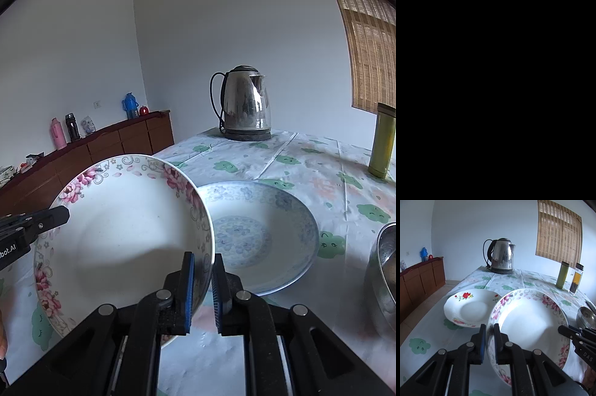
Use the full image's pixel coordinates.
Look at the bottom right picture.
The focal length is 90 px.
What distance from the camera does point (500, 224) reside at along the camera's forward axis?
136.4 centimetres

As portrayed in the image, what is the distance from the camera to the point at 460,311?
0.25 metres

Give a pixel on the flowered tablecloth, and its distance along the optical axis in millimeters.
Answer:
(508, 281), 488 millimeters

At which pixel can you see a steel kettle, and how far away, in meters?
(502, 257), 0.565 meters

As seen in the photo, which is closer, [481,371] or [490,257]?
[481,371]

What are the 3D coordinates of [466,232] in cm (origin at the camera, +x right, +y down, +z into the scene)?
(-64.4, -141.3, 152.4)

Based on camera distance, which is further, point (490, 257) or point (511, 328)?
point (490, 257)

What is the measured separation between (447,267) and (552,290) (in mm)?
2341

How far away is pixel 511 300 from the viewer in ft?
0.54

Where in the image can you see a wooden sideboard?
(410, 285)

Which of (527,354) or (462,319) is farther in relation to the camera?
(462,319)

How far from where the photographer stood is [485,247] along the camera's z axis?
5.457 feet

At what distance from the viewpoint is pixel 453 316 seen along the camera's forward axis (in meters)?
0.21

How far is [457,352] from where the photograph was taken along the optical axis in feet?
0.19

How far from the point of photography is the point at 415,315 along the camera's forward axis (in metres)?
1.11

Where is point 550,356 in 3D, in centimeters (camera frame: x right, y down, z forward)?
(9.8, 10.3, 12.1)

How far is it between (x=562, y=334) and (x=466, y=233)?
2.15 metres

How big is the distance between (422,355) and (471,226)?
2125 millimetres

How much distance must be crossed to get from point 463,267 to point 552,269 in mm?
2010

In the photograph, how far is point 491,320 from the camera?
12.3cm
